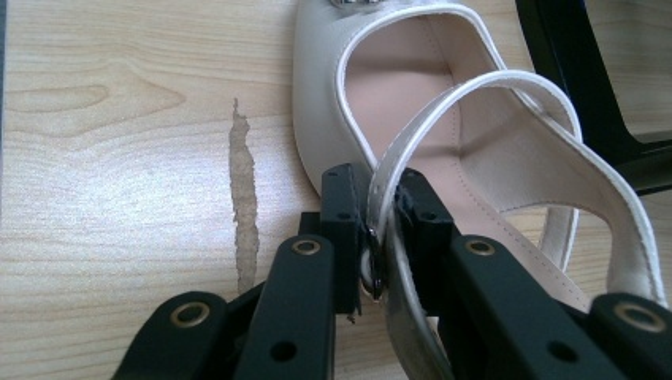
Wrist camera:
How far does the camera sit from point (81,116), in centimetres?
11.9 centimetres.

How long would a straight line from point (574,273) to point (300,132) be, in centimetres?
15.4 centimetres.

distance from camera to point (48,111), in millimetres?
117 millimetres.

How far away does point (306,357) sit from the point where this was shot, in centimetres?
4.9 centimetres.

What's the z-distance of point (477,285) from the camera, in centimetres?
6.3 centimetres.

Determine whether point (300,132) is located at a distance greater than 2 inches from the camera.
Yes.

